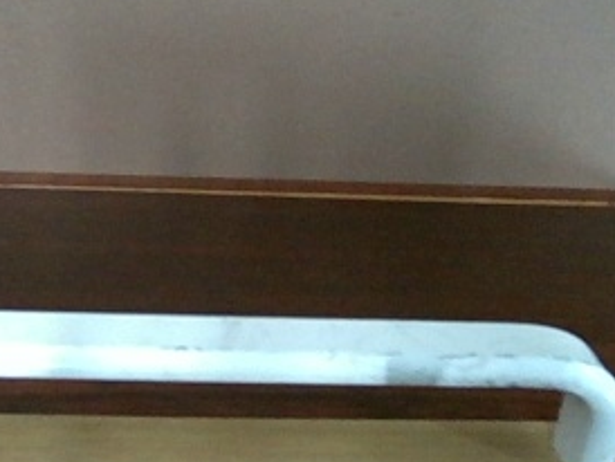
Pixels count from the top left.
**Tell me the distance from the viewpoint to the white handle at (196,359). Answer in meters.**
Roughly 0.157 m

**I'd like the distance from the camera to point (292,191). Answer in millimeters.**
Roughly 312 mm

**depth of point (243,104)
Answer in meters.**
Roughly 0.303 m

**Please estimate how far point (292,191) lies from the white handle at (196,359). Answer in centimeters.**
Roughly 16.1 cm

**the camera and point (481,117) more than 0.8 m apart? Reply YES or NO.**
NO

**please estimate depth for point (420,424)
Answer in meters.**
Roughly 0.199 m

